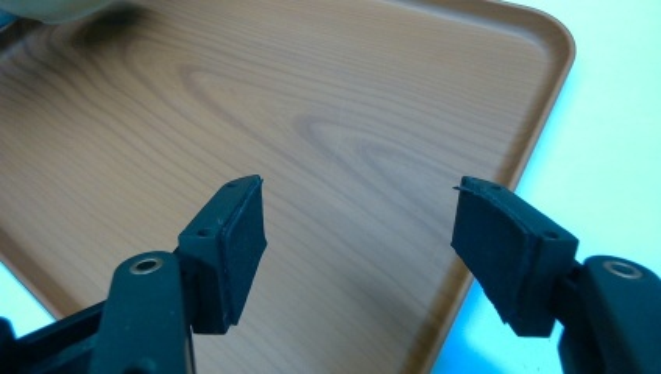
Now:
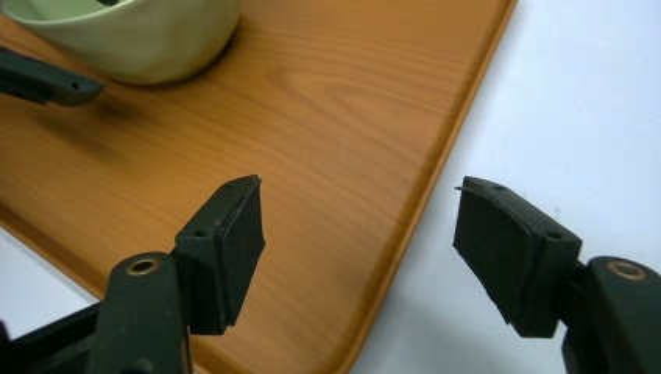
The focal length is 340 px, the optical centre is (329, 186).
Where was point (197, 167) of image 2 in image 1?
hidden
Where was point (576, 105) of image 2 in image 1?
[630, 191]
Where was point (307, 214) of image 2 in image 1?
[331, 289]
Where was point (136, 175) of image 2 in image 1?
[153, 223]
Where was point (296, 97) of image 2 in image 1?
[326, 153]
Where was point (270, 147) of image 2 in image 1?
[295, 207]
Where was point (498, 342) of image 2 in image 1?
out of view
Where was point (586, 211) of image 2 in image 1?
hidden
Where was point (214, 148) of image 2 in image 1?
hidden
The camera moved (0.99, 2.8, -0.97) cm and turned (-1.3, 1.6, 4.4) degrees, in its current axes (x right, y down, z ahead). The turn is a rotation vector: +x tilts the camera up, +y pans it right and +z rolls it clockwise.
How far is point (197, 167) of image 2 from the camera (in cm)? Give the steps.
Same point in image 1: hidden, so can't triangulate
Depth by eye ≈ 17.7 cm
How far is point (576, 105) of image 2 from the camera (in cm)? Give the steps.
Same point in image 1: (630, 191)
Lens distortion: small
Corrected for the turn = (630, 191) rotated by (1.3, -1.6, -4.4) degrees = (613, 161)
Parallax in y = 161 − 105 = 56 px
Pixels from centre = 161 − 186 = -25 px
Depth = (focal length × move down − pixels from centre × move ahead) ÷ parallax = (340 × 2.8 − (-25) × (-0.97)) ÷ 56 = (952 − 24.25) ÷ 56 = 927.75 ÷ 56 = 16.6 cm
